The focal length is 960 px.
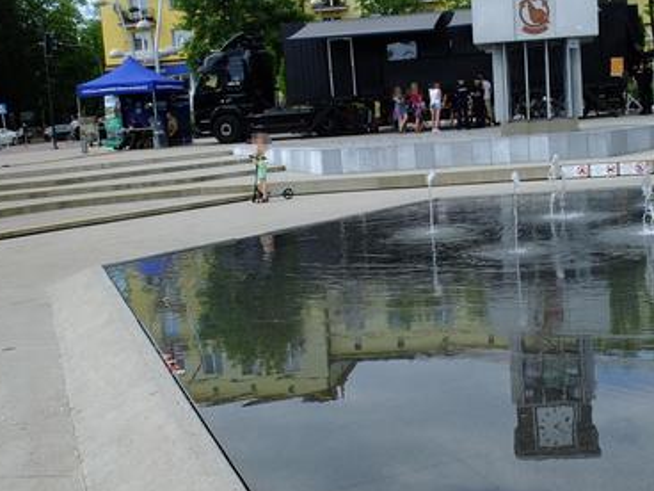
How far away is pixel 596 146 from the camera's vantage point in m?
18.4

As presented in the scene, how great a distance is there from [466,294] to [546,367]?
2.33m

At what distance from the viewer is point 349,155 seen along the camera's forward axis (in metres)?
18.7

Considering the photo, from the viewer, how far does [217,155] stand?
23.4 metres

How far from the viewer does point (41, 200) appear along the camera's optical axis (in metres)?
18.4

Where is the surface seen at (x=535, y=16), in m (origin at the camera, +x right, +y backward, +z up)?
(4.84, -21.94, 5.30)

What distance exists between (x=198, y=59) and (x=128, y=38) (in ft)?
44.5

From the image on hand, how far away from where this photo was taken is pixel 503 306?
7424 mm

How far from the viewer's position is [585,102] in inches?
1397

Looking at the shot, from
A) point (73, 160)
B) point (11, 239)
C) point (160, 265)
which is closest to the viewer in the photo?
point (160, 265)

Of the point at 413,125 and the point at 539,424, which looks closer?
the point at 539,424

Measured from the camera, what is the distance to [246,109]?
3223 centimetres

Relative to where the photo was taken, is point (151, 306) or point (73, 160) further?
point (73, 160)

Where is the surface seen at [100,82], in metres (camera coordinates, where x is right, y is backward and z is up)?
(-7.04, -30.88, 5.09)

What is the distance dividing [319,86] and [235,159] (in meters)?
12.8

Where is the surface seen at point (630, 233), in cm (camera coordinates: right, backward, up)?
(340, -1056, 13)

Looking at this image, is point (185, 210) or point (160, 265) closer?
point (160, 265)

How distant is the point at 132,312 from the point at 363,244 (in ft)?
12.6

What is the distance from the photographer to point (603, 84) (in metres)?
35.1

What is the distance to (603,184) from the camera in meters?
15.7

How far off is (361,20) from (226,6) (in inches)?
841

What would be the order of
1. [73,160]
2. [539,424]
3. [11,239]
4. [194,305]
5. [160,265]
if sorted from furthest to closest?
[73,160]
[11,239]
[160,265]
[194,305]
[539,424]

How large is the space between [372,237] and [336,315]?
14.4 feet
